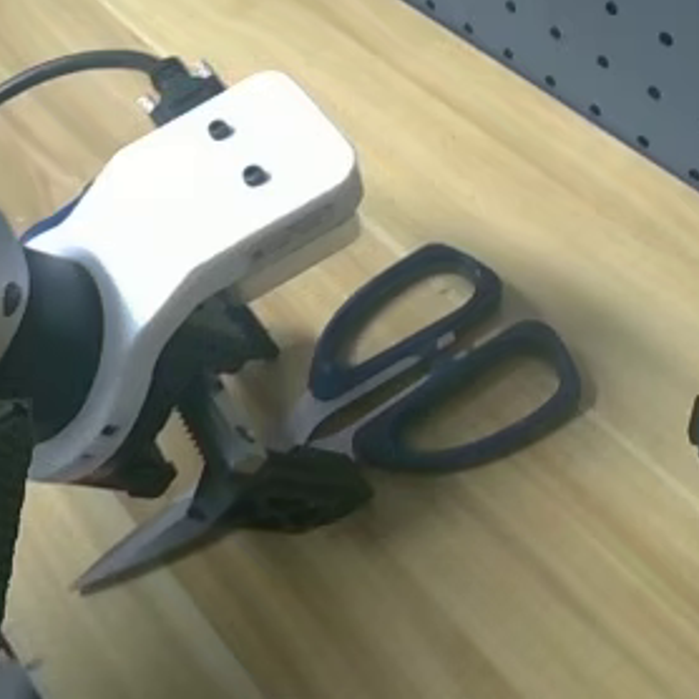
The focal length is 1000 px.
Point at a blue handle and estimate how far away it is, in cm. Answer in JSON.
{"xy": [333, 375], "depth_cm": 34.2}
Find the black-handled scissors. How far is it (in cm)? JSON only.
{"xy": [428, 360], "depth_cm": 34.1}
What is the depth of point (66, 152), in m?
0.44
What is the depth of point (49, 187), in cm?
42.6
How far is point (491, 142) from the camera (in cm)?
39.0
